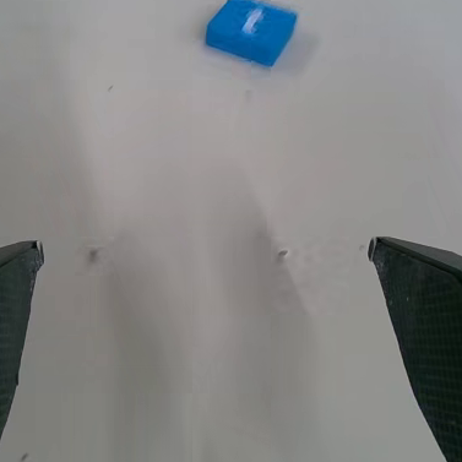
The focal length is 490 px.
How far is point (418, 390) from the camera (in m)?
0.085
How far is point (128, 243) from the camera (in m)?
0.158
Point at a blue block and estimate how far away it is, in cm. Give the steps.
Pixel: (254, 30)
Edges: (215, 16), (287, 41)
Size in pixels = sqrt((287 - 215)^2 + (41 - 16)^2) = 76 px
Physical size: about 3.4 cm
Distance = focal length * physical size / size in pixels = 490 * 3.4 / 76 = 21.9 cm
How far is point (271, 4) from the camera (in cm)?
23.3
